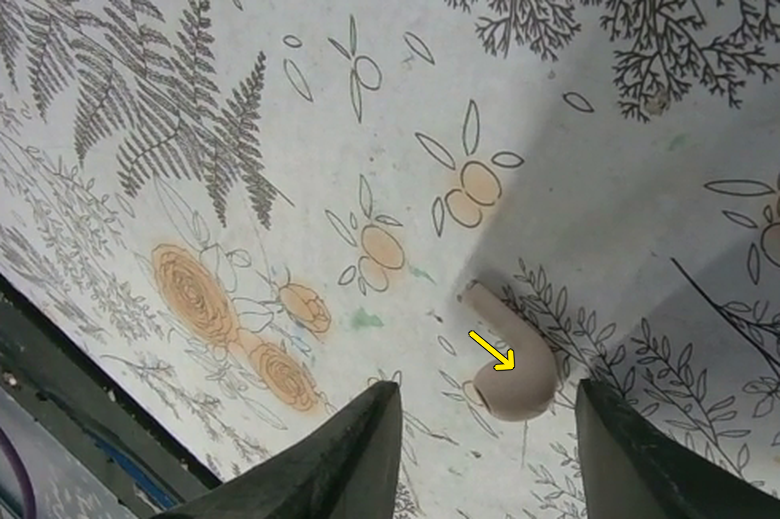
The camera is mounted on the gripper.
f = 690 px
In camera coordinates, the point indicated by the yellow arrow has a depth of 15.2 cm.
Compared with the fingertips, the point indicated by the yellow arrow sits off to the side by 0.5 cm to the right.
